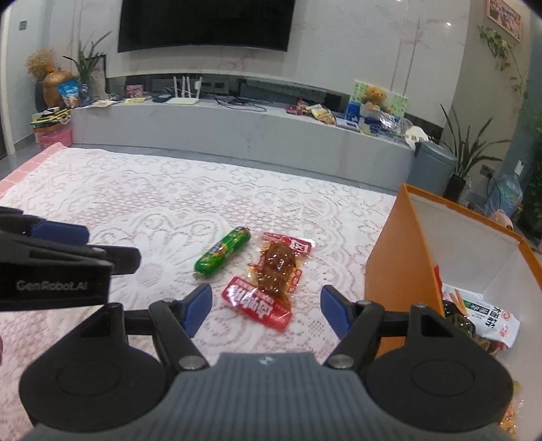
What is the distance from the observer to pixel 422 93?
1.25 meters

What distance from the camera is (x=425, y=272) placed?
140mm

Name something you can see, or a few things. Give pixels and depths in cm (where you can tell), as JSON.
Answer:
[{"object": "white snack bag", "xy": [491, 317]}, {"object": "open orange box", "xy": [396, 264], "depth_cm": 19.5}, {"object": "red snack packet", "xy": [271, 282], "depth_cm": 24.7}, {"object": "green sausage stick", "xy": [222, 253], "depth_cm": 25.7}]

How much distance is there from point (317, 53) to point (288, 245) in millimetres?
1447

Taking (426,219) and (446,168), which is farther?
(446,168)

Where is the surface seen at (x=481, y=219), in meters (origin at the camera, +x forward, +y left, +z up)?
(0.217, -0.247, 0.011)

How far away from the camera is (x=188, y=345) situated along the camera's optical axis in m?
0.06

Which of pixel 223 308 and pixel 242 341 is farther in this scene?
pixel 223 308

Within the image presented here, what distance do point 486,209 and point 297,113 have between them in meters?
1.70

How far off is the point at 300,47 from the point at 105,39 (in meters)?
1.42

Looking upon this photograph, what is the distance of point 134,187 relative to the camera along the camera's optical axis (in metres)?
0.38

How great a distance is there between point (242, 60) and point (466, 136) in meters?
1.59

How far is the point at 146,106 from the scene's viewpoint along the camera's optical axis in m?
1.31

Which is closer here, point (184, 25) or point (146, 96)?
point (184, 25)

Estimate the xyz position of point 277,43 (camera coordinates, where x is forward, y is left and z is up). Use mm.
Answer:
(1158, -57, 1042)

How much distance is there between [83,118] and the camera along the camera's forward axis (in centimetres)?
135.0

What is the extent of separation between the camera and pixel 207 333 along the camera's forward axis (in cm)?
20.4

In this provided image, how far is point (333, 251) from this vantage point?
0.31 meters
